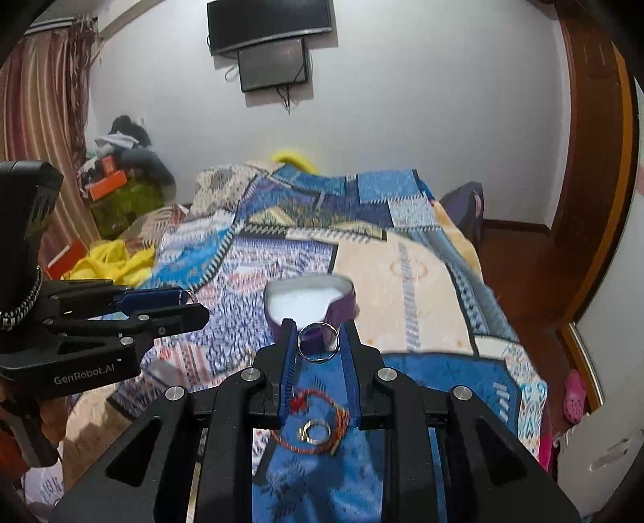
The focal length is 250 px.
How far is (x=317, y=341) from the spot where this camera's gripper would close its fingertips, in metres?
0.096

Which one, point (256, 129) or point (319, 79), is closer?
point (319, 79)

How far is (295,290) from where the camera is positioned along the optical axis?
28.6 cm

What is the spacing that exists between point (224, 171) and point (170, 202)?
1332 mm

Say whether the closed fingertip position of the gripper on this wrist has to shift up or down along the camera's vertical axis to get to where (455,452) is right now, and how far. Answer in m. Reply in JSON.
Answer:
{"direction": "down", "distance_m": 0.016}

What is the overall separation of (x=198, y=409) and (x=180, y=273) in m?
0.329

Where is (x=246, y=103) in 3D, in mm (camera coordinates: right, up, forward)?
(-412, 995, 1244)

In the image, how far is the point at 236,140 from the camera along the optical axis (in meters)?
1.395

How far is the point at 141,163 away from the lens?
4.300 feet

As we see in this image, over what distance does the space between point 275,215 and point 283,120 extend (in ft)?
3.828

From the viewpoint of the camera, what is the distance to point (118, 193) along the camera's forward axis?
119.3cm

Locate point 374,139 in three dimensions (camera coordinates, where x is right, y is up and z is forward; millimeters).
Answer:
(358, 747, 1302)

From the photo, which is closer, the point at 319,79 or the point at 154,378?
the point at 154,378

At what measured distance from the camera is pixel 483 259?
4.138ft

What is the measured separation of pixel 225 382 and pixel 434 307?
0.802 ft

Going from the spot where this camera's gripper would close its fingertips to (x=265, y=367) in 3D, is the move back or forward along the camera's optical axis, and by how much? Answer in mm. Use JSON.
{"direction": "back", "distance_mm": 44}

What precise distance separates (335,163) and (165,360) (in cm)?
144.8

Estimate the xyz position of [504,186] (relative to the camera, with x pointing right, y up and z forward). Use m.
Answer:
(1.335, 0.558, 1.296)

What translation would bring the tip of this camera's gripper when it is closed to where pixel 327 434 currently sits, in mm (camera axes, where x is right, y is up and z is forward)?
(9, -89, 25)

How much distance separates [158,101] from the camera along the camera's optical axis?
1.220 meters

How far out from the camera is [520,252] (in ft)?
4.186

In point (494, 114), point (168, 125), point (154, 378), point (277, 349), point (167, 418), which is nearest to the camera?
point (167, 418)

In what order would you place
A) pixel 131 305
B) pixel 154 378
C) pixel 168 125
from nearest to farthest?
pixel 131 305 < pixel 154 378 < pixel 168 125

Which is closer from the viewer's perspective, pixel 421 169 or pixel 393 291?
pixel 393 291

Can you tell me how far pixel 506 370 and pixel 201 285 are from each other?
38.9 cm

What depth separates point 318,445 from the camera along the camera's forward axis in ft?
0.485

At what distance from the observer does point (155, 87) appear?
1.150 m
